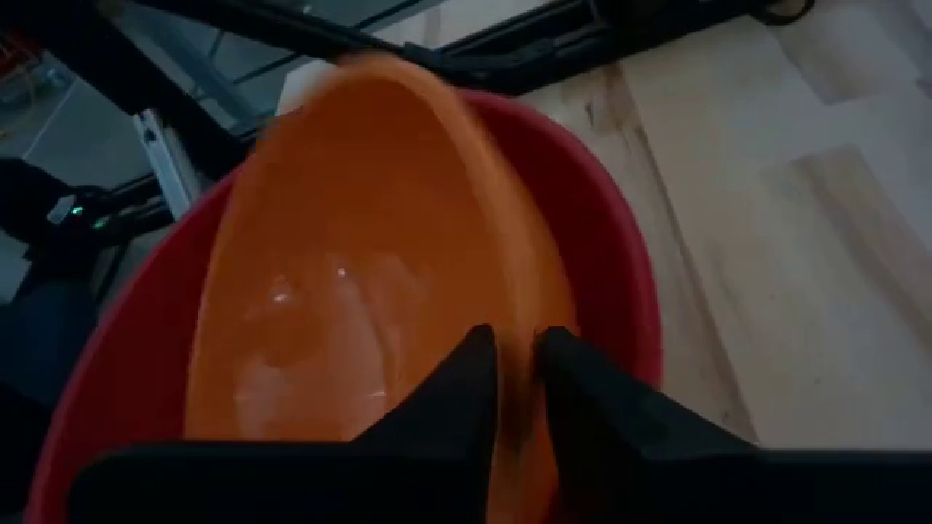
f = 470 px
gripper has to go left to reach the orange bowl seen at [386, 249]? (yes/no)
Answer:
yes
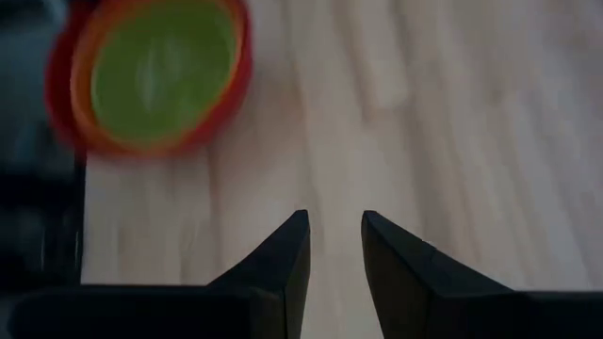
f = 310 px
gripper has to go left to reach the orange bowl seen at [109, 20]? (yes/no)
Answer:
yes
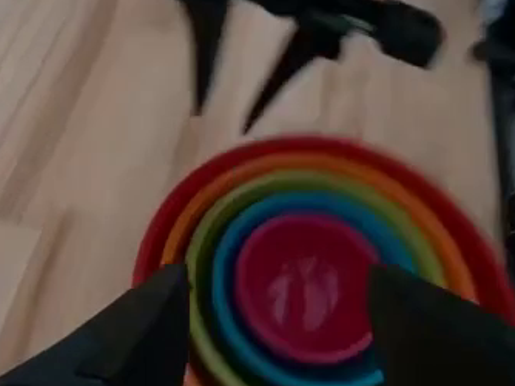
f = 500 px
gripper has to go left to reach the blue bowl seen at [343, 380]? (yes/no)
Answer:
no
